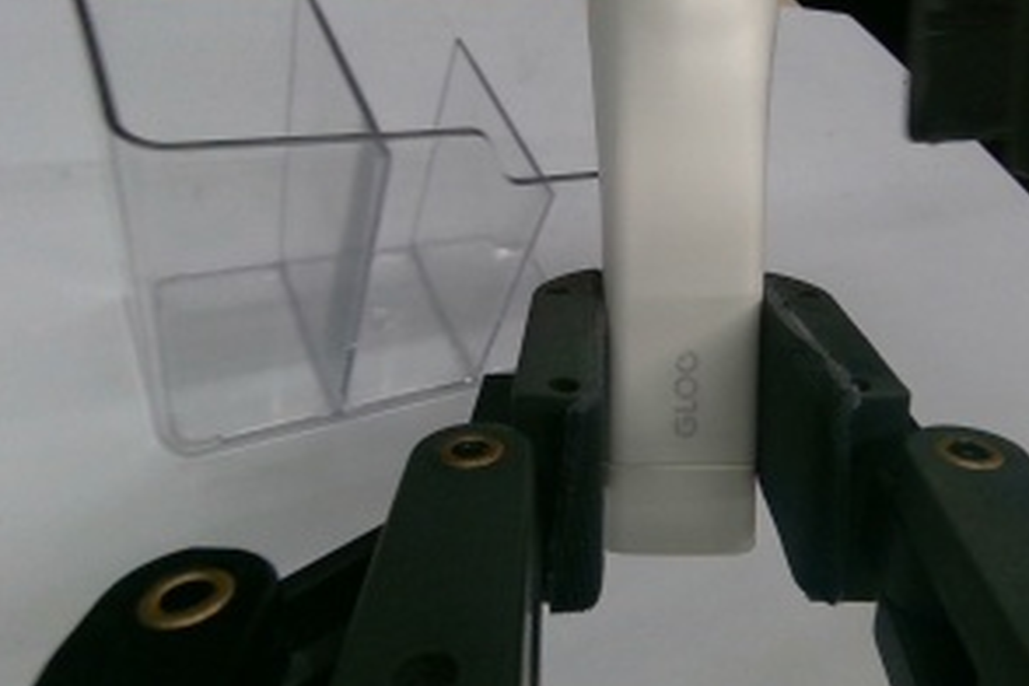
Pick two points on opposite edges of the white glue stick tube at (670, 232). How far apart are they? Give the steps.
Actual span ≈ 1.7 cm
Edges: (607, 232), (761, 232)
Span in the image = 761 − 607 = 154 px
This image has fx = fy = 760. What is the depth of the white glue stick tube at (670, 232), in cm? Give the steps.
Depth = focal length × actual span / span in the image = 760 × 1.7 / 154 = 8.4 cm
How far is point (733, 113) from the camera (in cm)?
8.2
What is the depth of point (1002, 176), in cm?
46.9
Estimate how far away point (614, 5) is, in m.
0.08
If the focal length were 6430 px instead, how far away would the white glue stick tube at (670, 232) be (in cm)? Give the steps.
Depth = focal length × actual span / span in the image = 6430 × 1.7 / 154 = 71.0 cm
